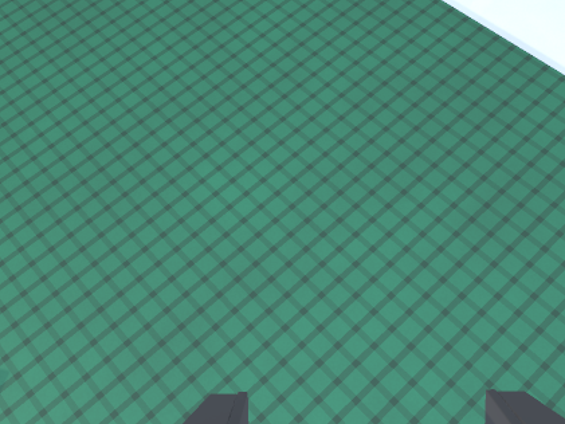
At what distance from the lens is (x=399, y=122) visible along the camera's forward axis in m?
0.252

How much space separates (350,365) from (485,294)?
54 mm

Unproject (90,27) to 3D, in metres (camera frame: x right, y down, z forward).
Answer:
(-0.093, -0.090, 0.301)

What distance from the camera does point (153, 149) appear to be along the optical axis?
0.259 m

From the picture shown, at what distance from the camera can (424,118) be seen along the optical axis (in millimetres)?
251

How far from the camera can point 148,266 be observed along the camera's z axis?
230 mm

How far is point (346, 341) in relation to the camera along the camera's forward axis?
0.676 feet

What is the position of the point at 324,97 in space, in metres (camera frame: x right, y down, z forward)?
(0.018, -0.050, 0.263)

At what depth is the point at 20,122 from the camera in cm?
27.5

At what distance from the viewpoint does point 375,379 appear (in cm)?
19.8

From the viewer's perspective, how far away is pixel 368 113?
0.840 feet

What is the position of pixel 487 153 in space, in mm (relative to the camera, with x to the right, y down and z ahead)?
(82, -23, 239)

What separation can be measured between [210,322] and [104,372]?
4.0 cm

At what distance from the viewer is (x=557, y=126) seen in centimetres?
24.2
